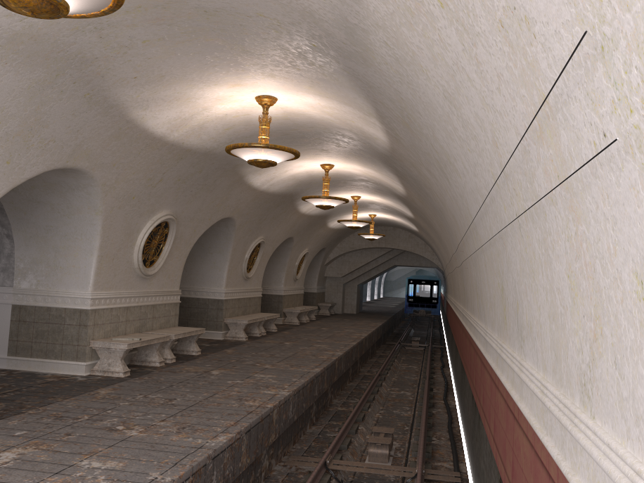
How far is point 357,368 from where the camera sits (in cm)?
1775

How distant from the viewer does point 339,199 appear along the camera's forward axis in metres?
12.7

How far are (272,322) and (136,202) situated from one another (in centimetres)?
898

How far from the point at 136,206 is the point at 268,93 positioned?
313 centimetres

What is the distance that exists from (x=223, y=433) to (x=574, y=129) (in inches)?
215

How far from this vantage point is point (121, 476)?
4936 mm

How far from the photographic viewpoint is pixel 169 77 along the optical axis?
732cm

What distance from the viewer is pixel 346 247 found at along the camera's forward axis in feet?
90.3

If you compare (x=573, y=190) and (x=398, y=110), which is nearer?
(x=573, y=190)

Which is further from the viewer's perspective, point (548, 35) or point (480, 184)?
point (480, 184)

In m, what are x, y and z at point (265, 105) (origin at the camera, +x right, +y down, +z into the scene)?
(-0.76, -1.83, 8.38)

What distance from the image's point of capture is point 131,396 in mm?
7972

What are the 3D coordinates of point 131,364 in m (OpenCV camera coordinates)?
(-3.20, 2.07, 10.62)

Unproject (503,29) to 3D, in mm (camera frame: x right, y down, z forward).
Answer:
(607, -712, 2066)

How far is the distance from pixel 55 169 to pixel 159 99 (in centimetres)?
152

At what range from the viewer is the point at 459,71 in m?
3.09

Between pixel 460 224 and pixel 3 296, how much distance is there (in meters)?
7.01

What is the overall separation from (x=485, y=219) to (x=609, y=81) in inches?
129

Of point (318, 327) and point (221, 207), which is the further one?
point (318, 327)

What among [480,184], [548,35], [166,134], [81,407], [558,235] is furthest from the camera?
[166,134]

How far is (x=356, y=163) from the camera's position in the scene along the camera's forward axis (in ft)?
40.9

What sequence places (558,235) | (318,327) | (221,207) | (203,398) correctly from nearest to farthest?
(558,235)
(203,398)
(221,207)
(318,327)

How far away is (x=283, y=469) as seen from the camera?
28.2ft
